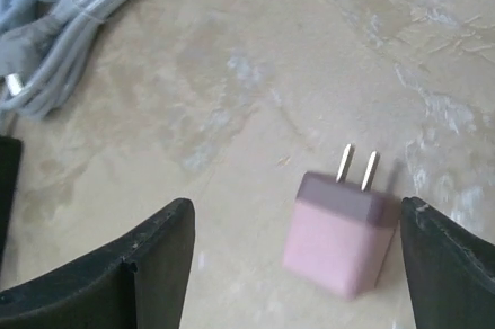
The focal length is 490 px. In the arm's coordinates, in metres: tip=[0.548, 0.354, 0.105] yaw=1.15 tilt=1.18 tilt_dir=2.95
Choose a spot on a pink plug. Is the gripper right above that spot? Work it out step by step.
Pink plug: at (344, 214)
Spot straight below the gripper: (365, 220)
Gap right in the picture ~ -0.009 m
Gap up in the picture ~ 0.004 m
Picture right, in the arm's axes = (cos(yaw), sin(yaw)) = (cos(1.15), sin(1.15)) = (0.408, 0.913)
Picture up, in the arm's axes = (-sin(yaw), cos(yaw)) = (-0.913, 0.408)
Move = gap right * picture right + gap up * picture up = -0.009 * (0.408, 0.913) + 0.004 * (-0.913, 0.408) = (-0.007, -0.007) m
Target = tip + move = (0.548, 0.354) + (-0.007, -0.007) = (0.541, 0.347) m
Distance to move = sqrt((-0.007)**2 + (-0.007)**2) = 0.010 m
Lined up (within 0.02 m)? 0.010 < 0.02, so yes
